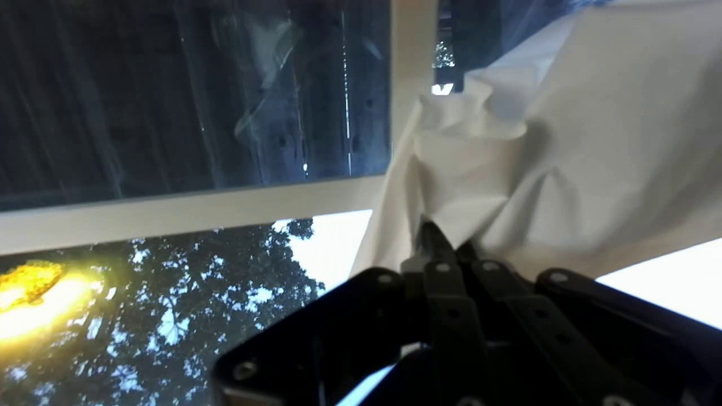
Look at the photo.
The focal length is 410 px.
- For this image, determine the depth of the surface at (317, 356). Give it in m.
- Looks like 0.092 meters.
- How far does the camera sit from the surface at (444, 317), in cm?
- 9.6 centimeters from the camera.
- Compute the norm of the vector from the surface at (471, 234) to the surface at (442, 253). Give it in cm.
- Best guess: 2.3 centimeters.
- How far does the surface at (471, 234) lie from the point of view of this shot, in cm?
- I'd say 15.5 centimeters.
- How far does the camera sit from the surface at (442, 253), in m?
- About 0.138 meters.
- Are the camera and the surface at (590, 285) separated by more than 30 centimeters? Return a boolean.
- False
